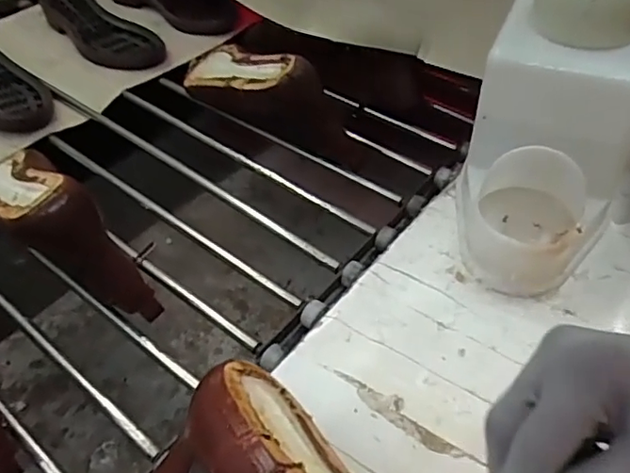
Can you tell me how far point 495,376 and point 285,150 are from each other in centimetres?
38.0

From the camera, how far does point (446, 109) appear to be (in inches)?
28.68

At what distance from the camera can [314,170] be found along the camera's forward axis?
679 mm

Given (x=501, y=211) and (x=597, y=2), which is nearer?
(x=597, y=2)

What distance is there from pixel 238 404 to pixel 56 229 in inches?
10.12

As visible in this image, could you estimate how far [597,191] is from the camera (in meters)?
0.492

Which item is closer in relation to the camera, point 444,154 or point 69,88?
point 444,154

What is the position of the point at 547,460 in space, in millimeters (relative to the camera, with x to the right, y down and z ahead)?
(93, 89, 225)

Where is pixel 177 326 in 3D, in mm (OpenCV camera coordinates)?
(-171, 112, 717)

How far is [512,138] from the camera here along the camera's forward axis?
0.501 metres

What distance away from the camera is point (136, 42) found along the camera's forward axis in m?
0.855

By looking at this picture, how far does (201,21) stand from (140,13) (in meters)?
0.108

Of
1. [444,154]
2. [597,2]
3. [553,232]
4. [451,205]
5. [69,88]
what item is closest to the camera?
[597,2]

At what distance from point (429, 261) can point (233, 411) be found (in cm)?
27.2

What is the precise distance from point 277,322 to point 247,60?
12.46 inches

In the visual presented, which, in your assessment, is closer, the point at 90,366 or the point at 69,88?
the point at 90,366

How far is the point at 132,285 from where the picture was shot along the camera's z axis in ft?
1.721

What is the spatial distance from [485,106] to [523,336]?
0.196 metres

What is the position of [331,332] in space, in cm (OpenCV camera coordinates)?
(1.4, 7.8, 46.8)

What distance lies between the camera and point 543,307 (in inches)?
18.76

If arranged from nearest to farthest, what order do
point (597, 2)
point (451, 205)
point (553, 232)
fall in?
point (597, 2) → point (553, 232) → point (451, 205)

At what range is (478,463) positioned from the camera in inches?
15.34

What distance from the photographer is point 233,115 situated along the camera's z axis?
2.408 ft
